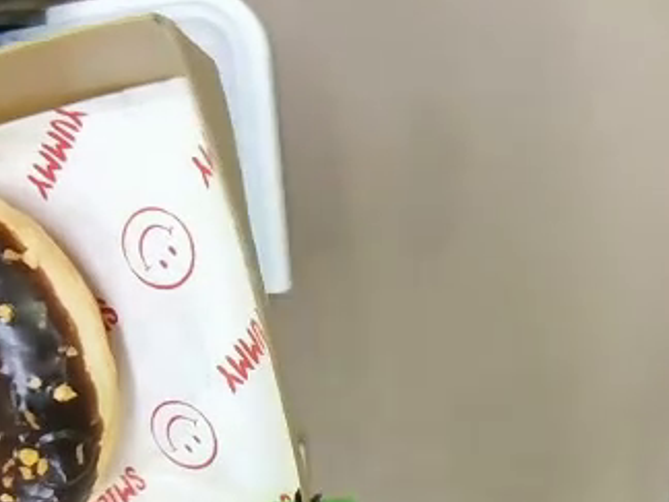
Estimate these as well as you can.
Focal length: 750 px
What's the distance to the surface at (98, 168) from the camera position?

138 mm from the camera.

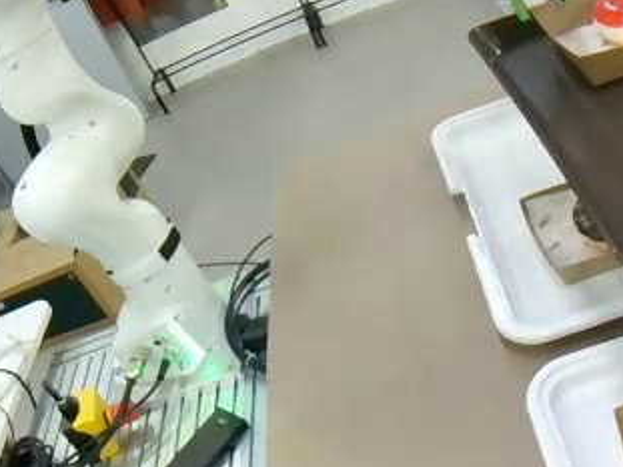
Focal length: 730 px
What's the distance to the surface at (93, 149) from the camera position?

877 mm from the camera.

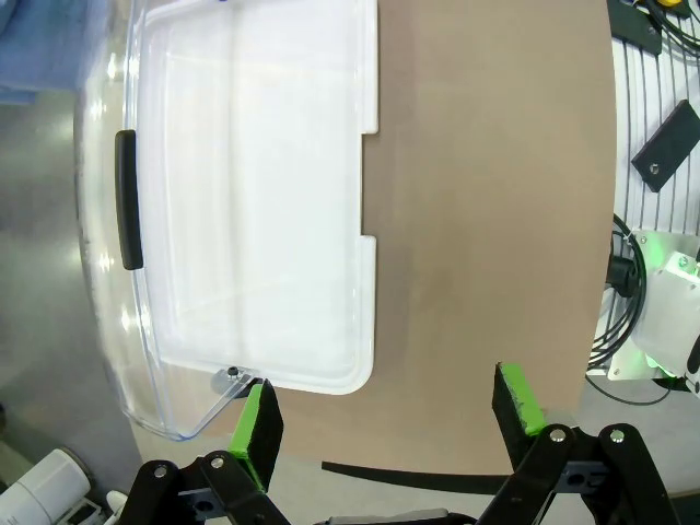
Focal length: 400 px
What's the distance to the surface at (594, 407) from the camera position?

610 mm from the camera.

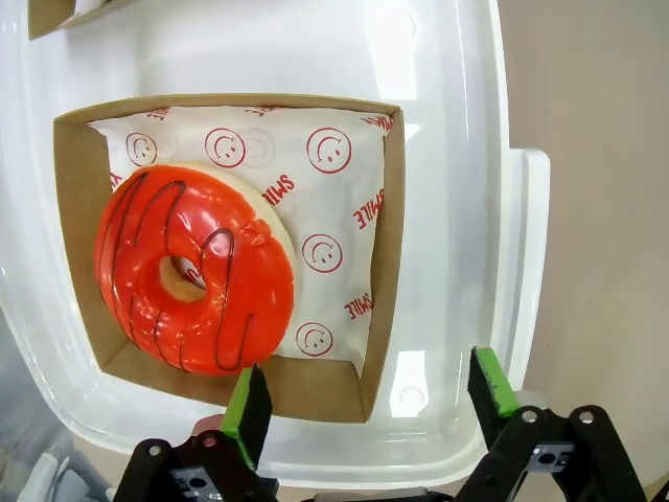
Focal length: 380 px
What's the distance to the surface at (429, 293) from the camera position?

163 mm from the camera.

